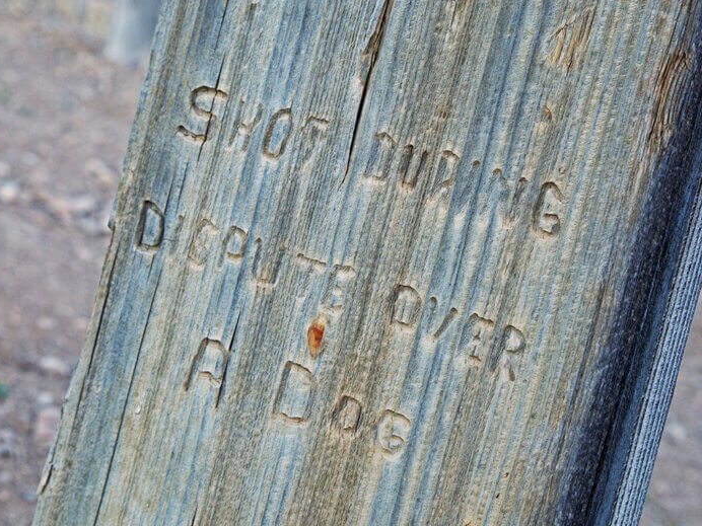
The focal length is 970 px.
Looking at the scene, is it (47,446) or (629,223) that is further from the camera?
(47,446)

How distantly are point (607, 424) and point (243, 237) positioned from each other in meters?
0.43

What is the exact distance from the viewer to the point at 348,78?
100cm

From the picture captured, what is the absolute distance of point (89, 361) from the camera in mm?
1135

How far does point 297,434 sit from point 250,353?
10 cm

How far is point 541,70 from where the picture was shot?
926 mm

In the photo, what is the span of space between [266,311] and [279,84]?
0.24m

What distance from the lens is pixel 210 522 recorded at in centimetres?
109

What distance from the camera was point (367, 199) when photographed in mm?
1003

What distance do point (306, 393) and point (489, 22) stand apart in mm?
426

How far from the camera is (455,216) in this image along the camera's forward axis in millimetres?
972

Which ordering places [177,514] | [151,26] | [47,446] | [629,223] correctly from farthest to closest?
[151,26]
[47,446]
[177,514]
[629,223]

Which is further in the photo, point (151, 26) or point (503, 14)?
point (151, 26)

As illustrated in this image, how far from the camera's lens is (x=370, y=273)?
1.01 m

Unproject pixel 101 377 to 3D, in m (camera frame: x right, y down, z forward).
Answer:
(-0.29, 0.13, 1.13)

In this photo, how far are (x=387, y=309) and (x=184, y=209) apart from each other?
0.84 feet

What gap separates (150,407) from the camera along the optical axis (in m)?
1.12

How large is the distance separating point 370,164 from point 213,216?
0.62ft

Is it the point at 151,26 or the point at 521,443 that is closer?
the point at 521,443

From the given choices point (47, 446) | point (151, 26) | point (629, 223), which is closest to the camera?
point (629, 223)

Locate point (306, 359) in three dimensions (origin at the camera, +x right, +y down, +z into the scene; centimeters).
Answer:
(-5, 10, 104)

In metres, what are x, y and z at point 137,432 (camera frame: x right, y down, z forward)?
(-0.25, 0.19, 1.12)

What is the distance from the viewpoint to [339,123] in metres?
1.01
